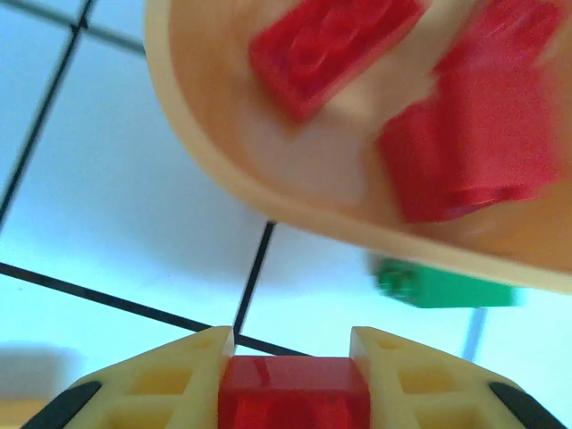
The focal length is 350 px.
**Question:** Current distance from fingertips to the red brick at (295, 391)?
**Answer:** Approximately 31 mm.

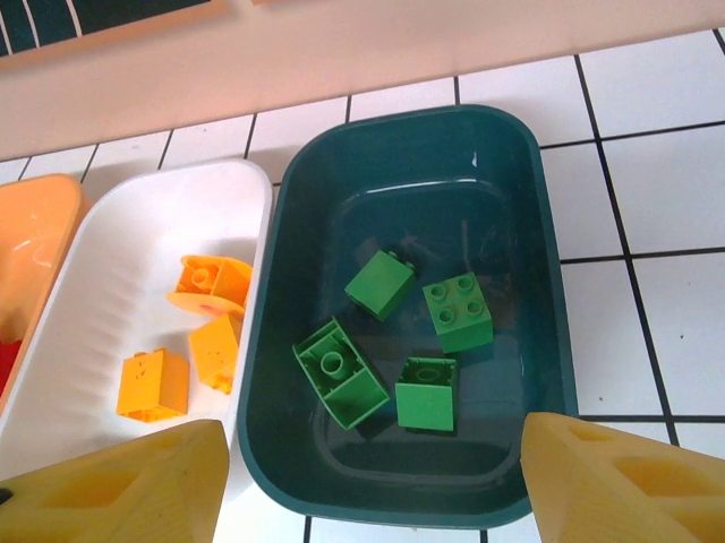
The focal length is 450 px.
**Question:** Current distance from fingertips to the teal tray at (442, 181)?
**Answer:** Approximately 273 mm.

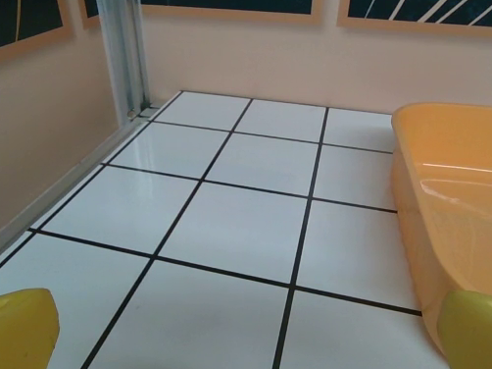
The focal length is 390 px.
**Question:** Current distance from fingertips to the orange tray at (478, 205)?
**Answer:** Approximately 302 mm.

